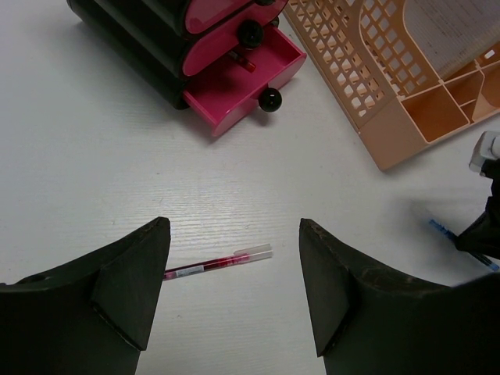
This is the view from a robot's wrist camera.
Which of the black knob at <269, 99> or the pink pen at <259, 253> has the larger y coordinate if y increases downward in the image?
the pink pen
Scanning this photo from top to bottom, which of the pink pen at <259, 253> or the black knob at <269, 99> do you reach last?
the pink pen
